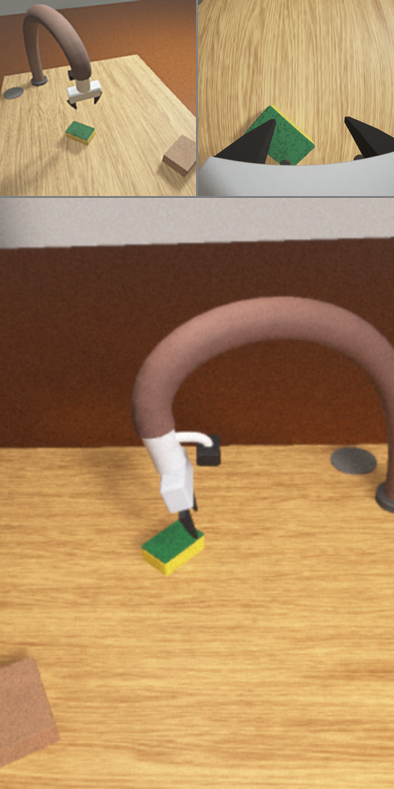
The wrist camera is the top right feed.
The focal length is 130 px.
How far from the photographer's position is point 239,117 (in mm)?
229

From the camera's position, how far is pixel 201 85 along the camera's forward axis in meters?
0.226

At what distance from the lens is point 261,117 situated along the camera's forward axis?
19.3 centimetres

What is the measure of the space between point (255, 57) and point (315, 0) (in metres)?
0.188

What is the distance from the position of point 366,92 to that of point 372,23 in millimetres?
177

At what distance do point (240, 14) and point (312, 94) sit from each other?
239 millimetres

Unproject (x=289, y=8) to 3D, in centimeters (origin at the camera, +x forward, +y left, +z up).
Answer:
(23.0, 1.3, 19.3)

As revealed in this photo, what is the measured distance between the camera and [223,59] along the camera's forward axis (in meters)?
0.227

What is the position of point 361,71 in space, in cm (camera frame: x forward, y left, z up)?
(23.5, -13.3, 5.5)

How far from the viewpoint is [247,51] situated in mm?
229

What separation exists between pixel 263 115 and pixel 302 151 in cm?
8.4

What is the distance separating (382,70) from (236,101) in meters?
0.316

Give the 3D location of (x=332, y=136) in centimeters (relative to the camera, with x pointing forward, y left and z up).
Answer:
(23.4, -7.0, -7.5)

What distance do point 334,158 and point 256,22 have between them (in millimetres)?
326

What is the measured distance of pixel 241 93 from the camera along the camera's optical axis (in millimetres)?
229

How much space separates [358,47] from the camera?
234 mm

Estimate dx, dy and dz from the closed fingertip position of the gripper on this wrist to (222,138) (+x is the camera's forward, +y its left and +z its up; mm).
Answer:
(105, 169, -62)

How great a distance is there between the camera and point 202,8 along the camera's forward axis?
22.3cm

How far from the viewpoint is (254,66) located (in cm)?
22.9
